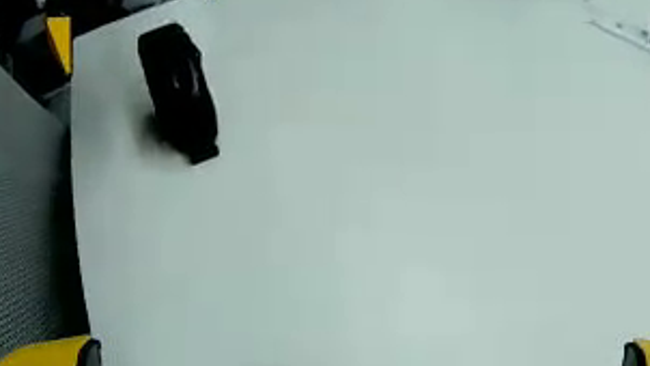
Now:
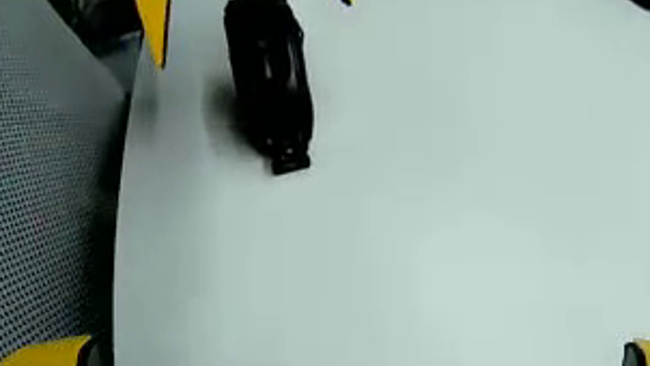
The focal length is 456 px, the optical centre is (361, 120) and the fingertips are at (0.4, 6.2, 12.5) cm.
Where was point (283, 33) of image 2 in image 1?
[184, 54]
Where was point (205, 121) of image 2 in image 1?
[133, 138]
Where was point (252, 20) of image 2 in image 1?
[159, 49]
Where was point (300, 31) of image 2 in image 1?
[197, 51]
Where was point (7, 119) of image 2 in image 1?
out of view
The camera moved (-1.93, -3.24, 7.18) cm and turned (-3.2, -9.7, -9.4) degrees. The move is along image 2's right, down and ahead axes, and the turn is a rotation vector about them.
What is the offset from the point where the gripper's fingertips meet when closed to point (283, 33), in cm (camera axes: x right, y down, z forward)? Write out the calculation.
Match in image 1: (184, 54)
Lens distortion: too large to triangulate
Depth by eye ≈ 27.2 cm
Right of the camera ≈ -4.8 cm
Down from the camera ≈ -5.3 cm
From the fingertips = (right, down, depth) − fingertips = (-4.8, -5.3, 27.2) − (0.4, 6.2, 12.5) = (-5.2, -11.5, 14.7) cm
Between the fingers? no
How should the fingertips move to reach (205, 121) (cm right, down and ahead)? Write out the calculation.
Match in image 1: (133, 138)
Lens distortion: significant, but it mostly cancels in the depth
Corrected for the turn = (133, 138) rotated by (3.2, 9.7, 9.4) degrees = (224, 83)
Shift in y = 83 − 121 = -38 px
Pixels from centre = 83 − 120 = -37 px
Depth = (focal length × move down − pixels from centre × move ahead) / shift = (456 × (-3.24) − (-37) × 7.18) / (-38) = (-1477.44 − (-265.66)) / (-38) = -1211.78 / (-38) = 31.9 cm
Right of the camera ≈ -11.3 cm
Down from the camera ≈ 0.1 cm
From the fingertips = (right, down, depth) − fingertips = (-11.3, 0.1, 31.9) − (0.4, 6.2, 12.5) = (-11.7, -6.1, 19.4) cm
Between the fingers? no
